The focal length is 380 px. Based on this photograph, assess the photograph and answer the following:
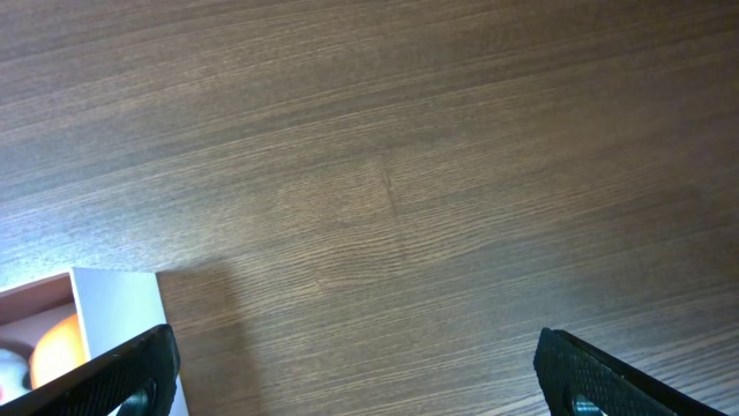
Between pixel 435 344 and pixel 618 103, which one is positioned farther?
pixel 618 103

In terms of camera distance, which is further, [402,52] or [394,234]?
[402,52]

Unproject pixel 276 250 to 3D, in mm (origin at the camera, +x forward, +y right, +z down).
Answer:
(312, -74, 36)

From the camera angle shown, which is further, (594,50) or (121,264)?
(594,50)

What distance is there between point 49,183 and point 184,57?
0.532ft

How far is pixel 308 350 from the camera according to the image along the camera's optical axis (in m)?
0.295

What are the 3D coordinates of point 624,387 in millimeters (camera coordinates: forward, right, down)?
(66, 46, 32)

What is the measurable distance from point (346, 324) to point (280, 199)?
0.387 ft

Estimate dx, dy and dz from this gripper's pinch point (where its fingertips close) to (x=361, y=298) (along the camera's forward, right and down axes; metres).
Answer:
(0.209, -0.003, 0.039)

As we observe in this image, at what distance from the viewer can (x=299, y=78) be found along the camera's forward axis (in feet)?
1.137

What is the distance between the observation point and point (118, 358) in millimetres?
72

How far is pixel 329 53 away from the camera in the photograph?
1.156 feet

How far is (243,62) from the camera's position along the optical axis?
35.0cm

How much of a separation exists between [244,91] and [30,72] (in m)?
0.202

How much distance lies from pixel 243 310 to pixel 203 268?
0.157ft

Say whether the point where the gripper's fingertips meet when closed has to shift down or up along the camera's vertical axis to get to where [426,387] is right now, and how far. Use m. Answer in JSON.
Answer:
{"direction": "down", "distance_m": 0.105}

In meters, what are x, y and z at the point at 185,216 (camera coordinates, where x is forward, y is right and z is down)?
(0.317, -0.154, 0.008)

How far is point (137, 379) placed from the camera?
7.7cm

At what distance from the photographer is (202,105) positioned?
0.340 meters

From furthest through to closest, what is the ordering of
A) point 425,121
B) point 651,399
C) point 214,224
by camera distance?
point 425,121
point 214,224
point 651,399

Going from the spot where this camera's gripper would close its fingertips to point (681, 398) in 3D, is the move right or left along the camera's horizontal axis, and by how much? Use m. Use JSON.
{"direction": "right", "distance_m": 0.052}

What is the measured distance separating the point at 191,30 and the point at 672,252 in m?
0.477

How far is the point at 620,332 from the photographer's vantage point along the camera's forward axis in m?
0.299

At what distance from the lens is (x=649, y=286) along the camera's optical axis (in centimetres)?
30.8

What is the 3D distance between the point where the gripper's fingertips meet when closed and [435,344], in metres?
0.222

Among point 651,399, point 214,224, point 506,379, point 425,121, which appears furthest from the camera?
point 425,121

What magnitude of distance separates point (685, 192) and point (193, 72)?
456 mm
